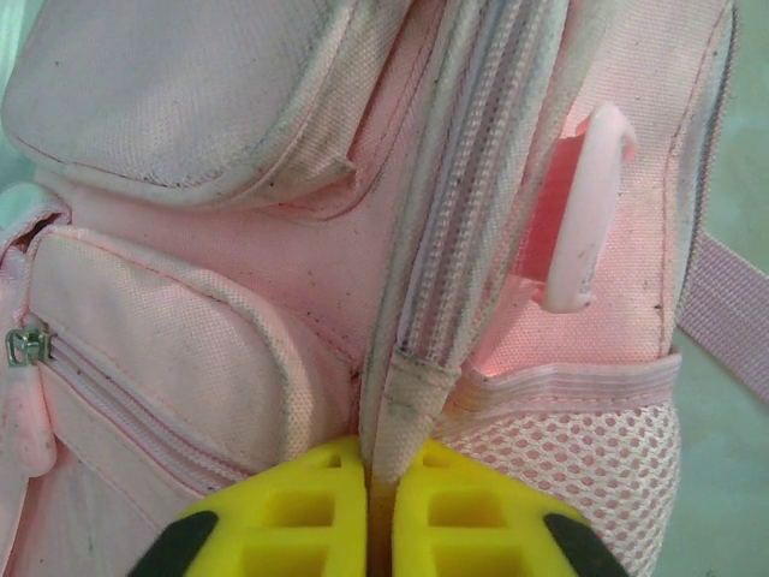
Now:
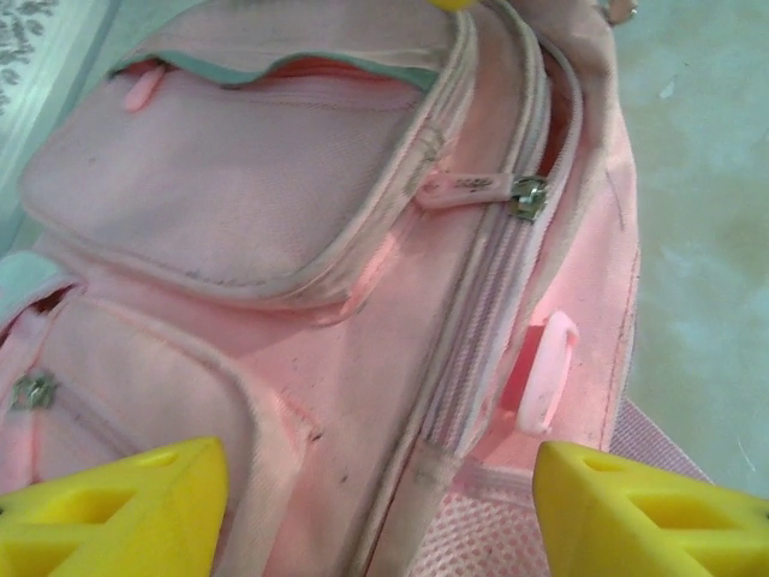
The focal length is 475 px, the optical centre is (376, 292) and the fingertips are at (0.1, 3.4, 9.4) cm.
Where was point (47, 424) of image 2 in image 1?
[52, 381]
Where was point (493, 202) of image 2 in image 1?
out of view
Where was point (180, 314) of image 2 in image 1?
[169, 230]
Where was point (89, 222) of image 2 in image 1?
[55, 137]
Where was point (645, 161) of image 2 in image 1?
out of view
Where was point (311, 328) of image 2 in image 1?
[319, 224]
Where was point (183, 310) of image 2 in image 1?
[170, 225]
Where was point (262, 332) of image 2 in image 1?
[261, 239]
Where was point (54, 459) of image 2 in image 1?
[70, 420]
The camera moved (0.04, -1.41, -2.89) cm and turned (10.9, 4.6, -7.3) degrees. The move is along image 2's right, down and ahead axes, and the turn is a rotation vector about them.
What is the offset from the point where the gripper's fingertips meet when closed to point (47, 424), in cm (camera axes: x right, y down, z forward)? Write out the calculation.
Match in image 1: (52, 381)
Lens distortion: small
Corrected for the turn = (52, 381) rotated by (-10.9, -4.6, 7.3) degrees = (-42, 437)
Parallax in x = -42 - 47 = -89 px
Pixels from centre = -42 - 376 = -418 px
Depth = (focal length * move right - pixels from centre * move ahead) / parallax = (475 * 0.04 - (-418) * (-2.89)) / (-89) = (19 - 1208.02) / (-89) = -1189.02 / (-89) = 13.4 cm
Right of the camera = (x - centre x) * depth / focal length = (47 - 376) * 13.4 / 475 = -9.3 cm
Down from the camera = (y - centre y) * depth / focal length = (424 - 292) * 13.4 / 475 = 3.7 cm
From the fingertips = (right, down, depth) - fingertips = (-9.3, 3.7, 13.4) - (0.1, 3.4, 9.4) = (-9.4, 0.3, 4.0) cm
Between the fingers? no
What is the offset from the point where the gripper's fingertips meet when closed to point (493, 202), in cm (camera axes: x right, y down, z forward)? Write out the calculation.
Match in image 1: out of view, so can't triangulate
Depth: about 14.3 cm
Right of the camera = (x - centre x) * depth / focal length = (493 - 376) * 14.3 / 475 = 3.5 cm
Down from the camera = (y - centre y) * depth / focal length = (202 - 292) * 14.3 / 475 = -2.7 cm
From the fingertips = (right, down, depth) - fingertips = (3.5, -2.7, 14.3) - (0.1, 3.4, 9.4) = (3.4, -6.1, 4.9) cm
Between the fingers? no
